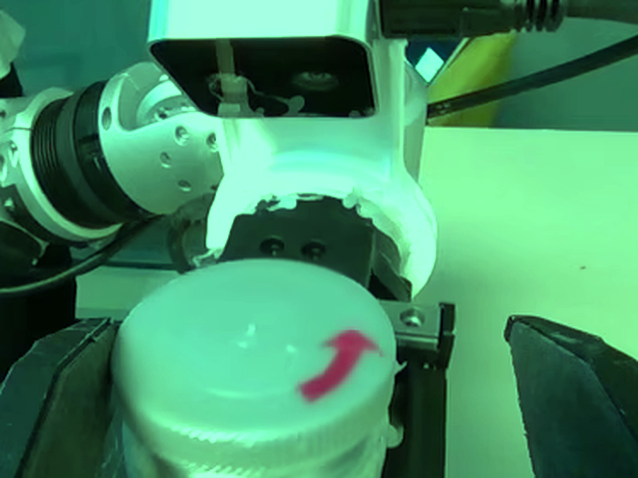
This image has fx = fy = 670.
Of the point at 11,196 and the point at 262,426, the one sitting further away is the point at 11,196.
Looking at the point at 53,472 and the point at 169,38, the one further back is the point at 169,38.
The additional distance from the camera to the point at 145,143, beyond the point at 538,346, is 14 cm.
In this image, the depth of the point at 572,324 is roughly 45 cm.
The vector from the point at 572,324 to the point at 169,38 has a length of 37 cm.
